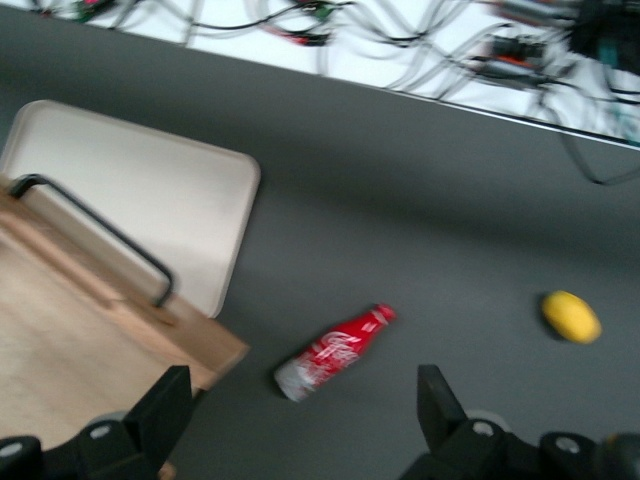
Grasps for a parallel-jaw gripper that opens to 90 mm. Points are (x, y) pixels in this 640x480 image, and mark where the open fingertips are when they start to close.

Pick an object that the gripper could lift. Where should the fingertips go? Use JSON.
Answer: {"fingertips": [[321, 326], [351, 366]]}

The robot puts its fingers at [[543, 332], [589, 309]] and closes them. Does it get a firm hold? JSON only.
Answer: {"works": true}

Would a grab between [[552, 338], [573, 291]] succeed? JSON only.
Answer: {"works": true}

